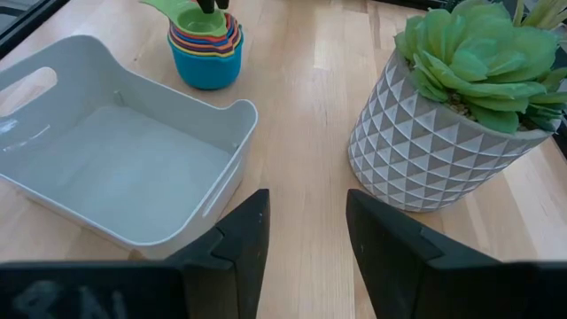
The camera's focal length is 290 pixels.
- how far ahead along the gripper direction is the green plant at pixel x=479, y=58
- Roughly 4.0 inches.
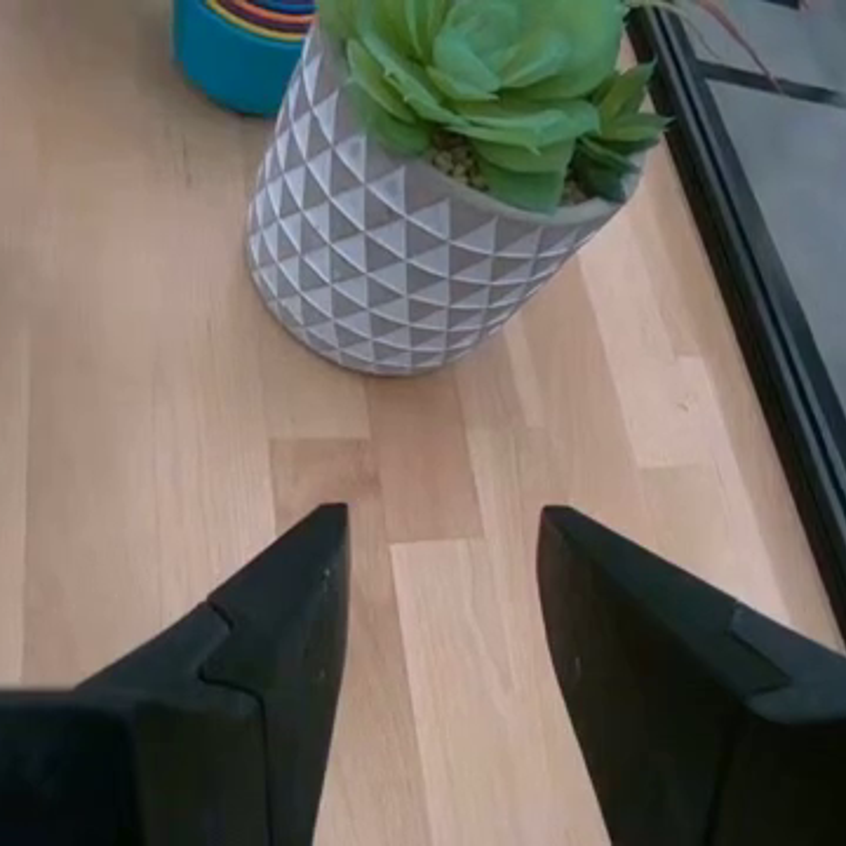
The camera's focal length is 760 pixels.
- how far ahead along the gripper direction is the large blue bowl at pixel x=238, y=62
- Roughly 12.0 inches.
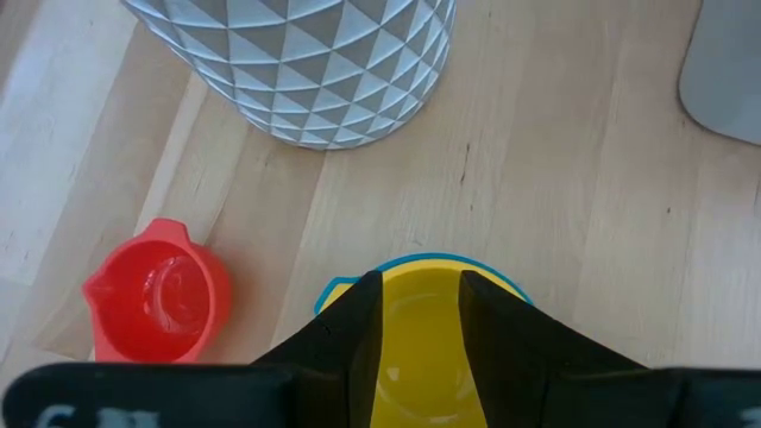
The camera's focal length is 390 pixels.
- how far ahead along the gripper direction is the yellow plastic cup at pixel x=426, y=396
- Roughly 1.4 inches.
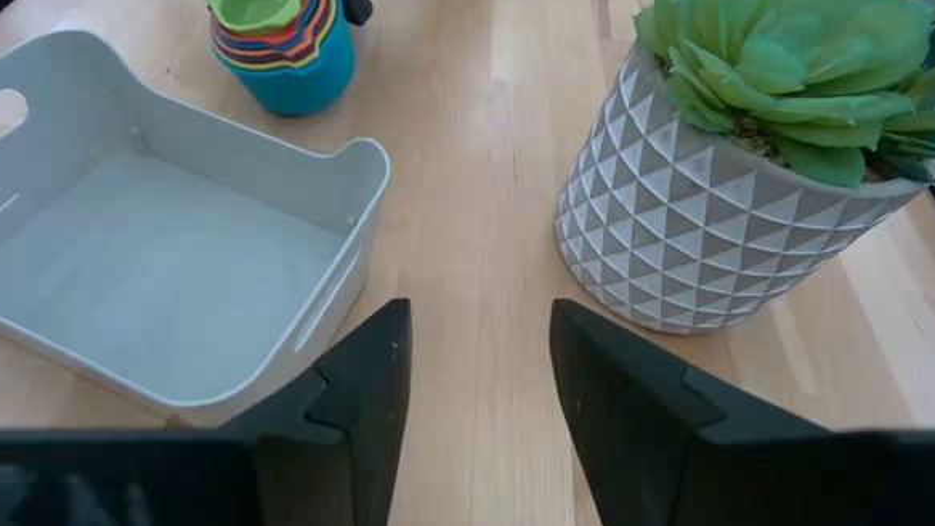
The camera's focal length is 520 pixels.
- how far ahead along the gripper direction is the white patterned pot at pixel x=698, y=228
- Roughly 4.3 inches.
